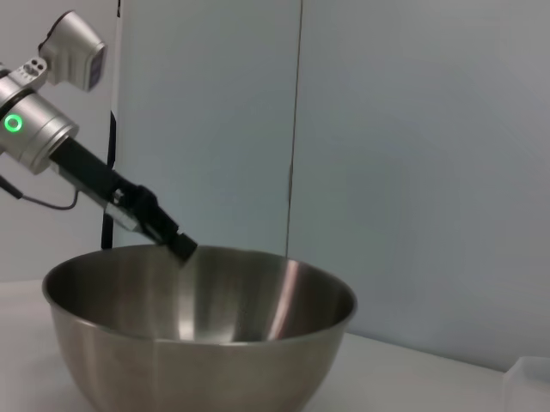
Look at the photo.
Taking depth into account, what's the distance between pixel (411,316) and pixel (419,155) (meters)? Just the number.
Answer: 0.190
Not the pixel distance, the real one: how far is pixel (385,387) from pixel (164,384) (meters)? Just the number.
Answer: 0.264
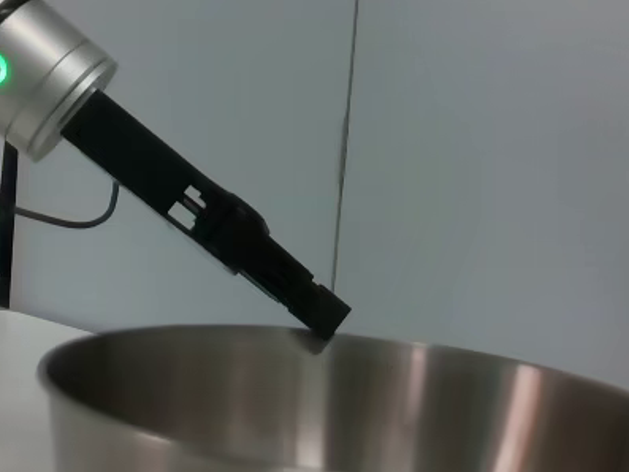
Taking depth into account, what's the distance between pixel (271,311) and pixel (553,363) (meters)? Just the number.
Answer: 0.232
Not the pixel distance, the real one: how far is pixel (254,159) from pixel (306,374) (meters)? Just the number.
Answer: 0.350
